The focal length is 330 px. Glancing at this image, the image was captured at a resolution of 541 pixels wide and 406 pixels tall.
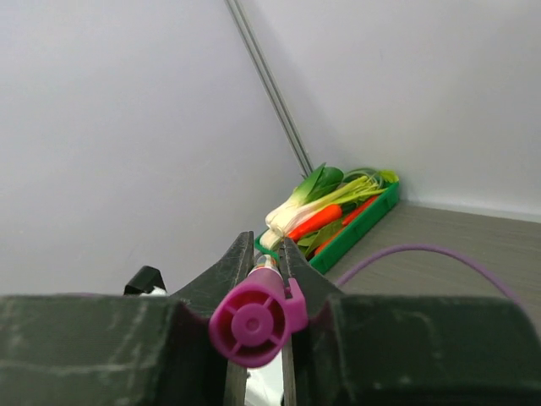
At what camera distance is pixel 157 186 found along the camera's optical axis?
869 millimetres

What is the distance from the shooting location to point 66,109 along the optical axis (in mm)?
735

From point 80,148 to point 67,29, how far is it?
25.8 cm

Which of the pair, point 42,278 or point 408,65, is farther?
point 42,278

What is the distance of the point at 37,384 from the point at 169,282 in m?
0.949

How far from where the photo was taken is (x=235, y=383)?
0.254 ft

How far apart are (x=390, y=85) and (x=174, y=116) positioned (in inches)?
21.27

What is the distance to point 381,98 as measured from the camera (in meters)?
0.776

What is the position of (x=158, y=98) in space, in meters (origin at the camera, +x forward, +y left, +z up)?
(0.843, 0.290, 0.266)

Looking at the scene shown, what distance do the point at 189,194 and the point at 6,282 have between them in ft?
1.478

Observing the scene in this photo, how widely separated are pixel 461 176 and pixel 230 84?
650 mm

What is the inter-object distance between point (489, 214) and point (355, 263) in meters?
0.312

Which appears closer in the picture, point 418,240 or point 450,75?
point 450,75

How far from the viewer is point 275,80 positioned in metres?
1.003

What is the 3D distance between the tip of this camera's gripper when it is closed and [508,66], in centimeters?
62.6

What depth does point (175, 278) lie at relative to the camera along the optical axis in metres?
0.926

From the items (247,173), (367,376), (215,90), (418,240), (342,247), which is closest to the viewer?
(367,376)

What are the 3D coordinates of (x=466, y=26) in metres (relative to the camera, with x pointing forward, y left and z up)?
(0.566, -0.336, 0.304)

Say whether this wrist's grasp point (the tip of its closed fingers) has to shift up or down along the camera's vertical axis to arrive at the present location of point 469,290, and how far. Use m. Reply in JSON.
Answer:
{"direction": "down", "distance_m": 0.139}

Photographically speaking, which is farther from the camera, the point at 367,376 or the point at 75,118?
the point at 75,118

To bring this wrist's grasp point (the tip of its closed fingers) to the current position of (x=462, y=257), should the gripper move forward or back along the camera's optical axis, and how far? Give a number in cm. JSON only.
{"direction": "forward", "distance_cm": 49.9}

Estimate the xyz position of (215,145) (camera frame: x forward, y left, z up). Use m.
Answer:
(0.948, 0.160, 0.165)

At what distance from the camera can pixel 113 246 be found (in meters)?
0.824

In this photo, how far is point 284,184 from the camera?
1.099 metres

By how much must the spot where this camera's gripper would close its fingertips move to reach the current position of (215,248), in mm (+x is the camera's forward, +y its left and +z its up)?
(837, 163, -117)

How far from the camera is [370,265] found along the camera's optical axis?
746 mm

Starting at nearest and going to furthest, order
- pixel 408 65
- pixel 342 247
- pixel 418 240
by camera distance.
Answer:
pixel 408 65, pixel 418 240, pixel 342 247
